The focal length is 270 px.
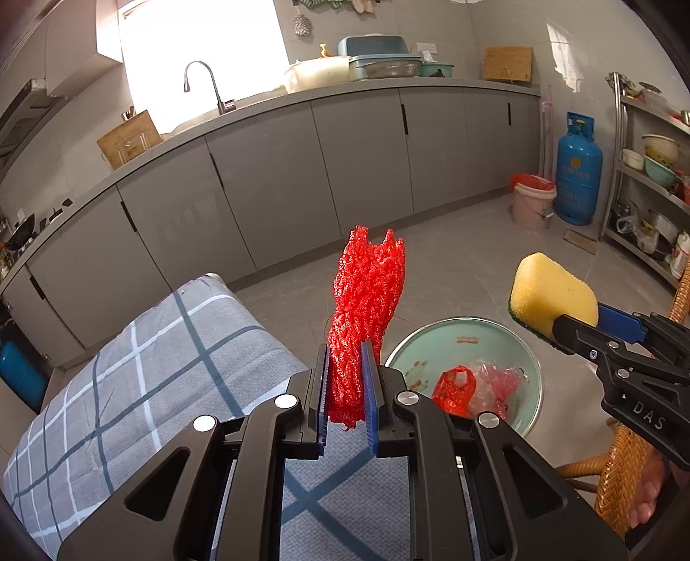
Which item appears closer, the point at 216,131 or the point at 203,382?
the point at 203,382

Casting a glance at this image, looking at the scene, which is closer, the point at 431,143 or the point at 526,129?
the point at 431,143

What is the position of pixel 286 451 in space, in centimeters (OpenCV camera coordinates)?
(-1.6, 4.7, 6.3)

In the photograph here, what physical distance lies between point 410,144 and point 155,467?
1311 millimetres

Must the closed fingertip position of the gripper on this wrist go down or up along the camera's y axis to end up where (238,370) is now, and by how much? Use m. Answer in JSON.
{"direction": "down", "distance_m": 0.059}

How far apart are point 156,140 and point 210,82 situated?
0.422m

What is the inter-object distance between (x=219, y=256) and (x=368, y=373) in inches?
44.82

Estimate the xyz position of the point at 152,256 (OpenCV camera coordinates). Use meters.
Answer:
(-0.830, -0.116, 0.946)

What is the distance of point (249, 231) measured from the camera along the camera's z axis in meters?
1.071

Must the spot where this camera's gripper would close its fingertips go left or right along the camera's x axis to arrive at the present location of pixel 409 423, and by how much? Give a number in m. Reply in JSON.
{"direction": "right", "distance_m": 0.020}

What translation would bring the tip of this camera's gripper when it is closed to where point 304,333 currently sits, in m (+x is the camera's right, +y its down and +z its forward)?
(-0.136, 0.150, 0.827)

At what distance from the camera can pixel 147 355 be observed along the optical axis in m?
0.299

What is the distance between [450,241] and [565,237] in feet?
2.311

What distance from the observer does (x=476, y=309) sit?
0.878m

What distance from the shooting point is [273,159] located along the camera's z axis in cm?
94.3

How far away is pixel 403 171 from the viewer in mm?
1161

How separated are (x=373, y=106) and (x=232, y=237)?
821mm

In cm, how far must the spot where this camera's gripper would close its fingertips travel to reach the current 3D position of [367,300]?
2.9

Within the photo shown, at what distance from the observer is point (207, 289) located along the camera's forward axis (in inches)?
15.71

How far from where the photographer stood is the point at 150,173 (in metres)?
0.771

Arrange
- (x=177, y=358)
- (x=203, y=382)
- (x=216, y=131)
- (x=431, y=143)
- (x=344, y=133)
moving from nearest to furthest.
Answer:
(x=203, y=382) < (x=177, y=358) < (x=216, y=131) < (x=344, y=133) < (x=431, y=143)

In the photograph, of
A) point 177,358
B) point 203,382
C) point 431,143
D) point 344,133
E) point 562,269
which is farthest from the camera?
point 431,143

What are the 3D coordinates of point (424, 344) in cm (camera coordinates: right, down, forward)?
(12.7, 9.3, 38.8)

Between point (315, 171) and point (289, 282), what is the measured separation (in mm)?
506

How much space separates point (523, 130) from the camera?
123.6cm

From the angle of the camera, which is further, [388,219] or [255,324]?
[388,219]

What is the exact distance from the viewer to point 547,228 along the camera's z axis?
1.137 m
